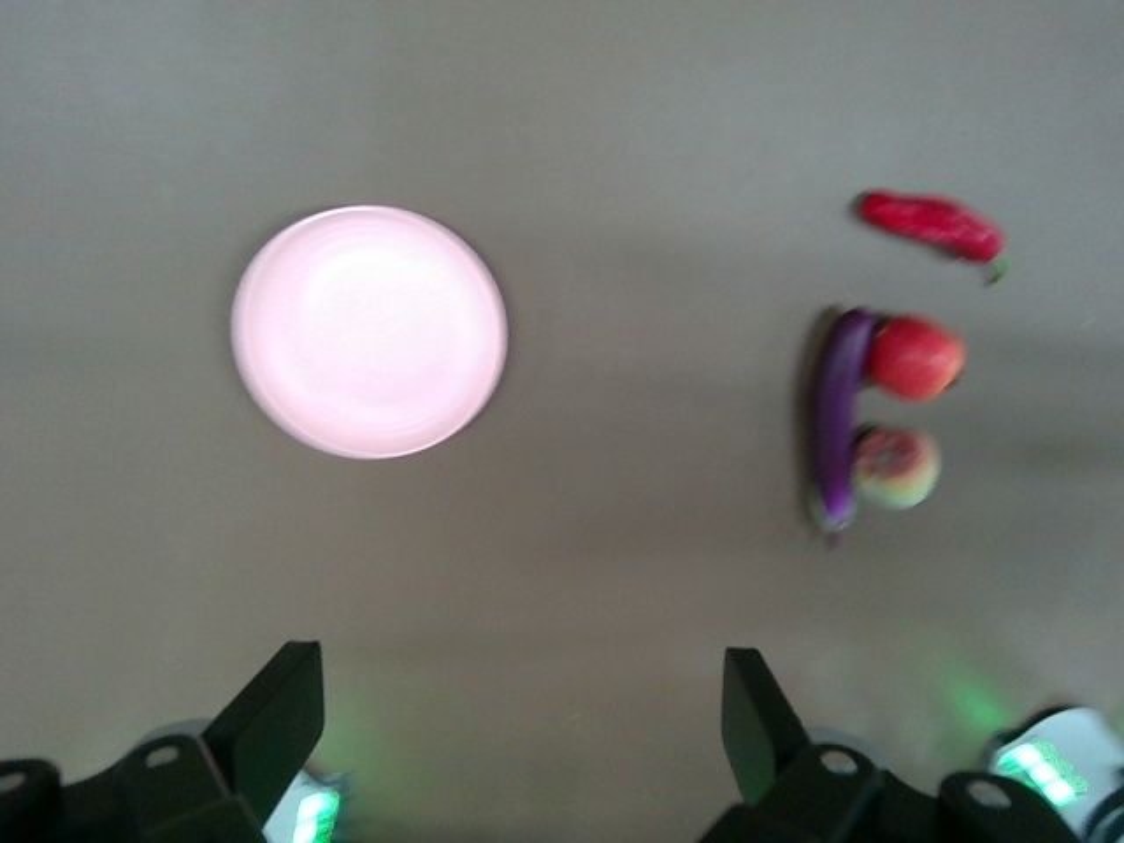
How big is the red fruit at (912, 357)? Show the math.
Real size: about 7.7 cm
Endpoints: (873, 338), (955, 379)
Apparent size = sqrt((955 - 873)^2 + (379 - 338)^2) = 92 px
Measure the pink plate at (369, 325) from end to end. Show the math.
Real size: about 20.4 cm
Endpoints: (232, 332), (506, 332)
Apparent size = 506 - 232 = 274 px
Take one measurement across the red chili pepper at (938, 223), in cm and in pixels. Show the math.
Real size: about 4.0 cm
Endpoints: (929, 242), (951, 198)
Apparent size = sqrt((951 - 929)^2 + (242 - 198)^2) = 49 px
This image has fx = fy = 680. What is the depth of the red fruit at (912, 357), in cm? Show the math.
Distance = focal length * real size / apparent size = 680 * 7.7 / 92 = 56.9 cm
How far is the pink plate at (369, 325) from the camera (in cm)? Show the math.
Distance = focal length * real size / apparent size = 680 * 20.4 / 274 = 50.6 cm
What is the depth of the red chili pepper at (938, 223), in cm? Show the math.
Distance = focal length * real size / apparent size = 680 * 4.0 / 49 = 55.5 cm
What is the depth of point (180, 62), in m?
0.453
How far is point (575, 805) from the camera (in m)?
0.793
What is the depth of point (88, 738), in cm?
62.7
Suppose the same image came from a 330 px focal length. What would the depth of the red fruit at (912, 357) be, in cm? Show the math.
Distance = focal length * real size / apparent size = 330 * 7.7 / 92 = 27.6 cm
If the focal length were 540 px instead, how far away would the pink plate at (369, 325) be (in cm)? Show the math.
Distance = focal length * real size / apparent size = 540 * 20.4 / 274 = 40.2 cm
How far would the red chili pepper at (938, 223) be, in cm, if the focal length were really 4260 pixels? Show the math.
Distance = focal length * real size / apparent size = 4260 * 4.0 / 49 = 347.8 cm
